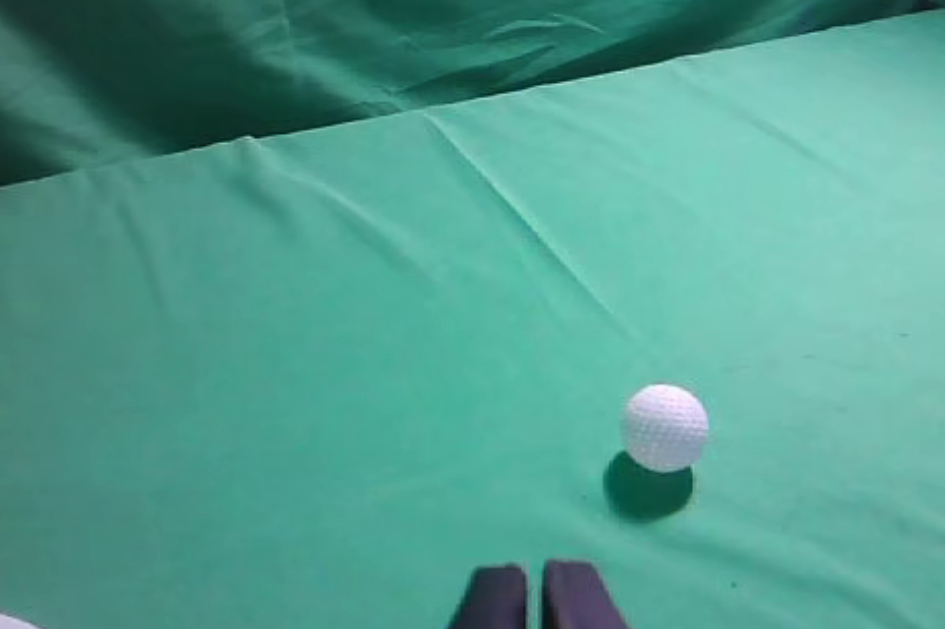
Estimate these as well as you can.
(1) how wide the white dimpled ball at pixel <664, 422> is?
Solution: Roughly 3.7 centimetres.
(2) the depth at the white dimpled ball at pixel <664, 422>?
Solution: Roughly 43.9 centimetres.
